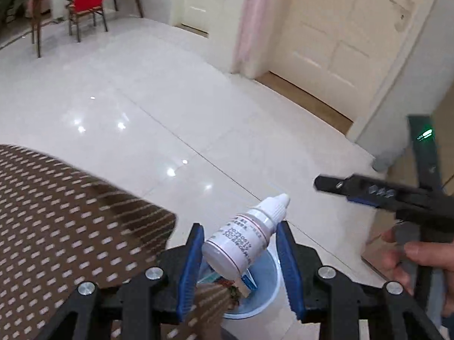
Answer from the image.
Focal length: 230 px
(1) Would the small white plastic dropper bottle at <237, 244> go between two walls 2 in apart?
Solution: yes
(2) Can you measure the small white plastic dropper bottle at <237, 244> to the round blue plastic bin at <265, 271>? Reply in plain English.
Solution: distance from the small white plastic dropper bottle at <237, 244> to the round blue plastic bin at <265, 271> is roughly 63.6 cm
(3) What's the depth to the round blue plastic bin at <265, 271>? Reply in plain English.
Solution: Looking through the camera, the round blue plastic bin at <265, 271> is about 67.3 cm away.
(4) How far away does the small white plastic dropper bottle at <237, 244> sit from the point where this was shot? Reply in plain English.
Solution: From where the picture was taken, the small white plastic dropper bottle at <237, 244> is about 10.8 cm away.
